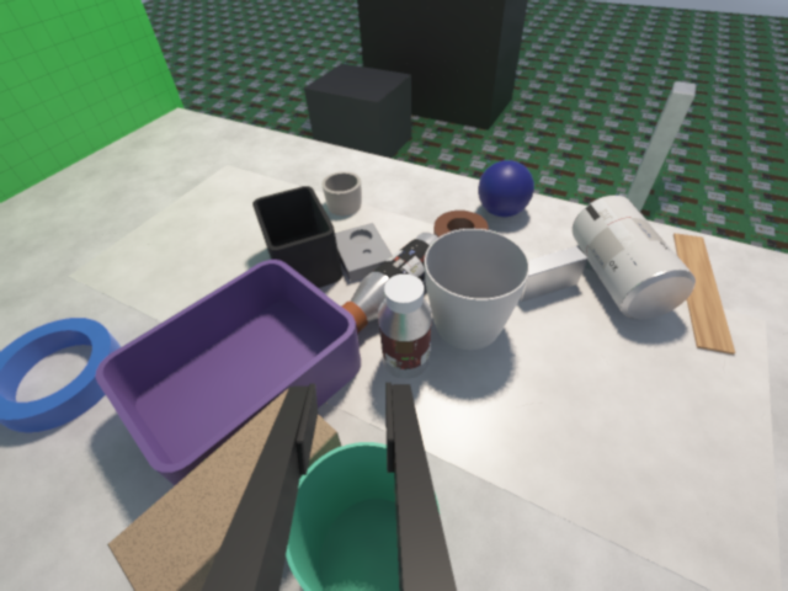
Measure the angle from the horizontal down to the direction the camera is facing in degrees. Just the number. 47
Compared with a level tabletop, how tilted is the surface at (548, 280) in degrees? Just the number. 90
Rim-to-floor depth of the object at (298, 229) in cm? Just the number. 6
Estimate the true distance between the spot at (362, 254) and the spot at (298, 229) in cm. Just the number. 9
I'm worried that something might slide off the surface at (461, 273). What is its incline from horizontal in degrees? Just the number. 80
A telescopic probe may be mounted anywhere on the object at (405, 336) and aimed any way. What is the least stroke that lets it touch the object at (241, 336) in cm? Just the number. 2
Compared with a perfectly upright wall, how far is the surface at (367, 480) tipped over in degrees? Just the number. 1
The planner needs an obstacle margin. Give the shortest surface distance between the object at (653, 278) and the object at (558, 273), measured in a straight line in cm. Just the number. 1
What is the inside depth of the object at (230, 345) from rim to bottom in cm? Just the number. 5
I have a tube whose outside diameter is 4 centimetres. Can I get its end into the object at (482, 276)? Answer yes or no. Yes.
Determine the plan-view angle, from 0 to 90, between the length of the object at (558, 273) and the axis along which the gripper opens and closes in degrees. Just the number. 18
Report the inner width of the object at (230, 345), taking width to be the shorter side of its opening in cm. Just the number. 12
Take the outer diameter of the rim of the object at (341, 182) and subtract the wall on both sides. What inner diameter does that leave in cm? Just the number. 4
